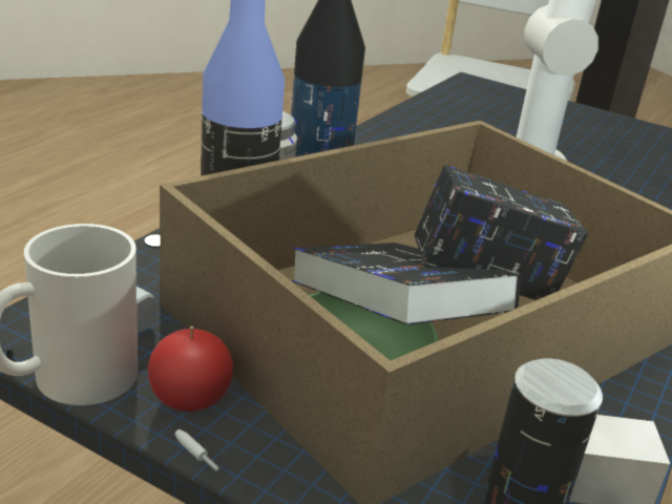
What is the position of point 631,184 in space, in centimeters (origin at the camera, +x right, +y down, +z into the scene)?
(40.9, -9.4, 113.8)

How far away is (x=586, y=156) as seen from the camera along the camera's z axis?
1212mm

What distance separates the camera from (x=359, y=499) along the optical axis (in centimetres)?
57.5

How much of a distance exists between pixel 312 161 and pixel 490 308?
0.233 m

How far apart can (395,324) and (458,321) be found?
7.6cm

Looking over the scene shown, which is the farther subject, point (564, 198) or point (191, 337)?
point (564, 198)

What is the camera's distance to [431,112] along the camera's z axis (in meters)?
1.310

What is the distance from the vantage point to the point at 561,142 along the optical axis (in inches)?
49.43

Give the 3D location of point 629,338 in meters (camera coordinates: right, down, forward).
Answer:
(0.259, 0.076, 0.724)

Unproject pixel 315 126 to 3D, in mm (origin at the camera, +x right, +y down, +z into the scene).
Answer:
(-23, -138, 917)

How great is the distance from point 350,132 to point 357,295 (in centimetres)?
30.2

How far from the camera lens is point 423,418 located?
0.564 meters

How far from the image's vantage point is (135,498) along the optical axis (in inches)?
58.91

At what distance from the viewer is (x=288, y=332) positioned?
599mm

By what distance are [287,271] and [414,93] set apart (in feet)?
4.974

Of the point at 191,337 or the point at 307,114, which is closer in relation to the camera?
the point at 191,337

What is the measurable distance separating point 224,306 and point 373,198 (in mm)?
263

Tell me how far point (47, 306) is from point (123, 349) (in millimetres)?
68

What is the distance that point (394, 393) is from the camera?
0.528m

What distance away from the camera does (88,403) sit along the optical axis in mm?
638
